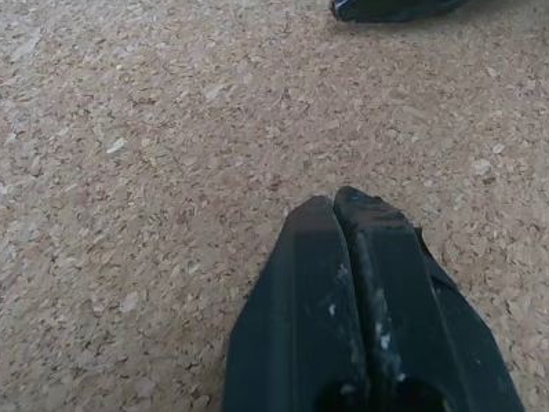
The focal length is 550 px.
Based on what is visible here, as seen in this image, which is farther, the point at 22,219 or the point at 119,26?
the point at 119,26

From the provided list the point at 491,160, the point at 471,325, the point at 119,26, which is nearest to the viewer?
the point at 471,325

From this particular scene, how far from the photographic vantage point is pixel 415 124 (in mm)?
118

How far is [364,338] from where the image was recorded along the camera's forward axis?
0.206ft

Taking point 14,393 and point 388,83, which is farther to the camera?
point 388,83

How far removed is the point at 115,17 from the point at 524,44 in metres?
0.104

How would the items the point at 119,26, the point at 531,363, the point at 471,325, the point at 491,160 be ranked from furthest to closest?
the point at 119,26
the point at 491,160
the point at 531,363
the point at 471,325

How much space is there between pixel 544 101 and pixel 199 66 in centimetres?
8.1

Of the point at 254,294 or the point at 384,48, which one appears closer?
the point at 254,294

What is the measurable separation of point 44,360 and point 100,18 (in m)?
0.086

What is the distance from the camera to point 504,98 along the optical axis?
123 millimetres

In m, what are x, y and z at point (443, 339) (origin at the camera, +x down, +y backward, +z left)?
(0.015, -0.062, -0.019)

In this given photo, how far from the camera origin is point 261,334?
0.065 metres

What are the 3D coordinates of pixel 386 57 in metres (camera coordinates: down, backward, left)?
(-0.036, -0.129, -0.027)

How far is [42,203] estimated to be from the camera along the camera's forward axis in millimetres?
106

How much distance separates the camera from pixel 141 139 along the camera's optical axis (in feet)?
0.376

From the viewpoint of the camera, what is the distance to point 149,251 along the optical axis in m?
0.101

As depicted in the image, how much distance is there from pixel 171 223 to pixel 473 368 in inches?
2.40

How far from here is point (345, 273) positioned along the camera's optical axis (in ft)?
0.232

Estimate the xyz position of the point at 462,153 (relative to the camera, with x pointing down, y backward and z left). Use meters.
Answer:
(-0.011, -0.114, -0.040)

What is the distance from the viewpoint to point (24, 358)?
0.295 ft

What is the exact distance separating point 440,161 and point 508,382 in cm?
5.9
